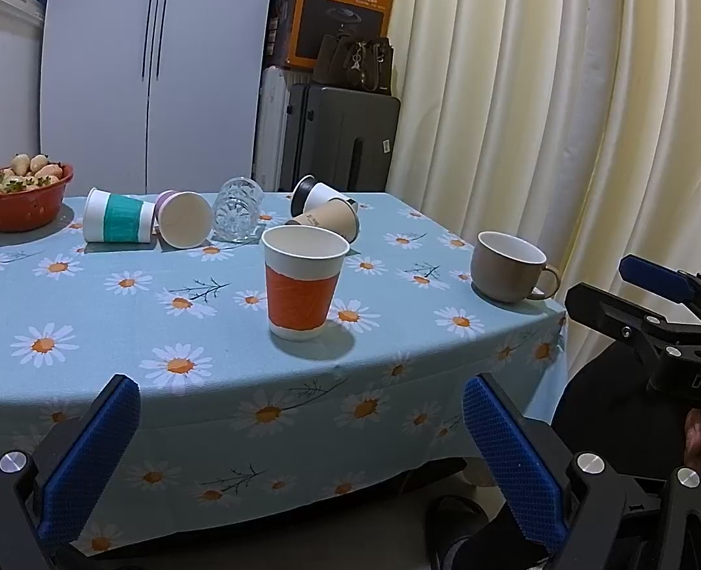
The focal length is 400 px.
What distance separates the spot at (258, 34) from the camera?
152.0 cm
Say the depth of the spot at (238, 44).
150.3 cm
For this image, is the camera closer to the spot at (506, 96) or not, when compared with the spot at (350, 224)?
No
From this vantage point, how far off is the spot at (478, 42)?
111.5 cm
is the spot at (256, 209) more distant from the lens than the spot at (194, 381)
Yes
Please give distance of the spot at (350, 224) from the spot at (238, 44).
144.6 cm
